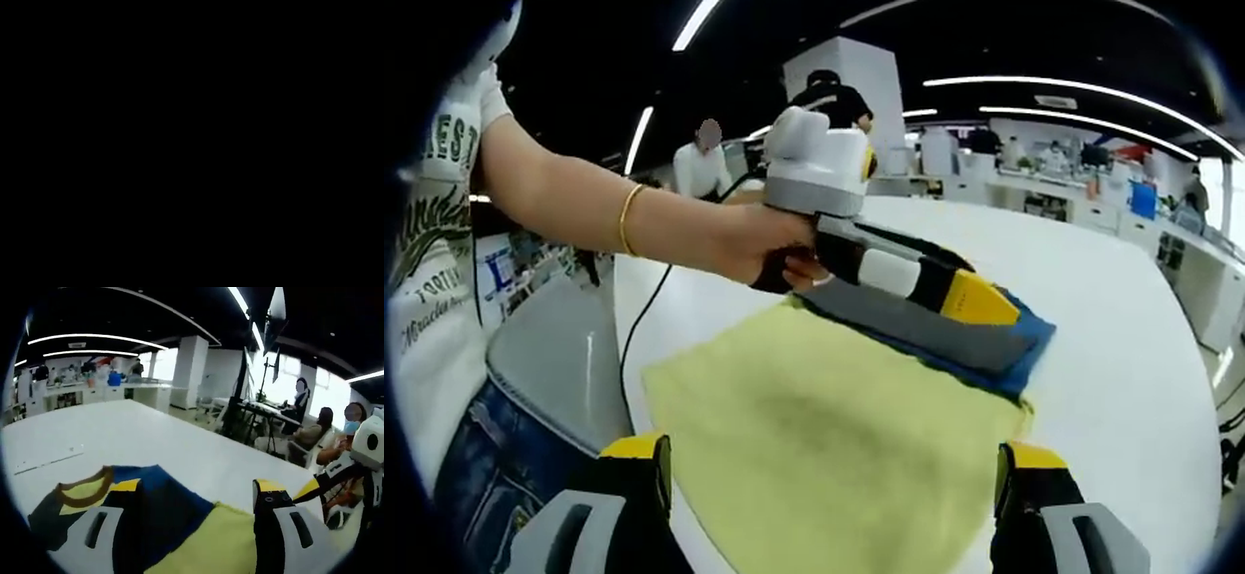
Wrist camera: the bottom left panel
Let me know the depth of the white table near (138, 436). ~38.1 cm
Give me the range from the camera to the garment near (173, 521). ~14.7 cm
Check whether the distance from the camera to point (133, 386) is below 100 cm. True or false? false
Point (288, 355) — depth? ~281.6 cm
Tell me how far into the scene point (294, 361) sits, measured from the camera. ~275.4 cm
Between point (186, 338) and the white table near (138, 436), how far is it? ~452.1 cm
